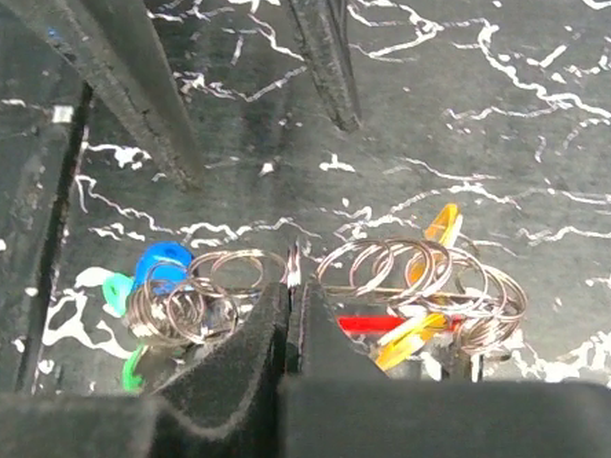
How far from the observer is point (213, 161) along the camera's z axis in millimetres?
303

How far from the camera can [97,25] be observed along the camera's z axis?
128 millimetres

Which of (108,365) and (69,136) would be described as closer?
(108,365)

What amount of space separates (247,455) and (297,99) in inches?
10.68

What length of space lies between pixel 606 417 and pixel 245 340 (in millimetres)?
75

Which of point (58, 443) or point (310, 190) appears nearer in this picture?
point (58, 443)

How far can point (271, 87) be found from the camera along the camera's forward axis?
1.018ft

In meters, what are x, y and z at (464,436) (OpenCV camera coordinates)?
(0.009, 0.011, 0.032)

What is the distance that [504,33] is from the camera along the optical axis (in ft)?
1.01

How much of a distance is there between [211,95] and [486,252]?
16.0 cm

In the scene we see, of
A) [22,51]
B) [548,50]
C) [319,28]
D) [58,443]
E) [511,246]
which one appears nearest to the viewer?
[58,443]

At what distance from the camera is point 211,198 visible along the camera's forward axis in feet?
0.98

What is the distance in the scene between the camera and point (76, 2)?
0.12 m

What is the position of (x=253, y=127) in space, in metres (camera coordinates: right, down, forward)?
(-0.026, -0.052, 0.306)

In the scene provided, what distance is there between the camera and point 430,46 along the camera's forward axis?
31.0cm

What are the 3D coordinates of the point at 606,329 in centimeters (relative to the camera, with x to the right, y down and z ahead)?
(14.0, 4.7, 27.3)

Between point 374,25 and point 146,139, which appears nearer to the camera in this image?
point 146,139

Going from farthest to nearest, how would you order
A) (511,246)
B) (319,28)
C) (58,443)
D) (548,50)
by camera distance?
(548,50)
(511,246)
(319,28)
(58,443)

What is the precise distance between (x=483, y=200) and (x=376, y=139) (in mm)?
61

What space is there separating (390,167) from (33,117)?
188mm

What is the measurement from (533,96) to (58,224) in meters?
0.25

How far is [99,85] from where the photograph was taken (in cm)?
13.4

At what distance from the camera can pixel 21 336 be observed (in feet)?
0.96
